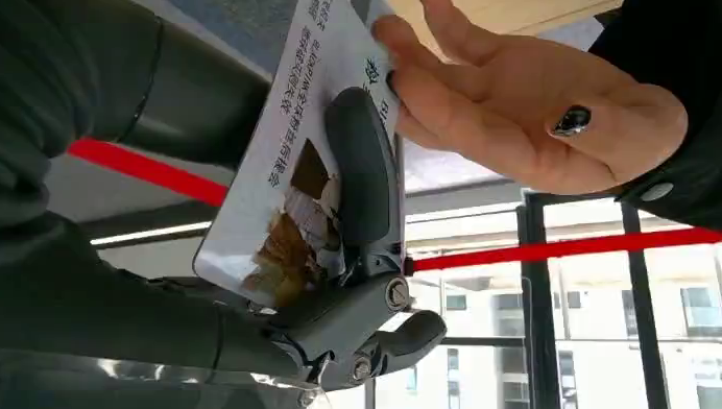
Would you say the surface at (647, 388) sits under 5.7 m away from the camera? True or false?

True.

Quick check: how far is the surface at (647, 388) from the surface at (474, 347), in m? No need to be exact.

1.1 m.

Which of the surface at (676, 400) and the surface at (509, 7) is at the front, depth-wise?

The surface at (509, 7).

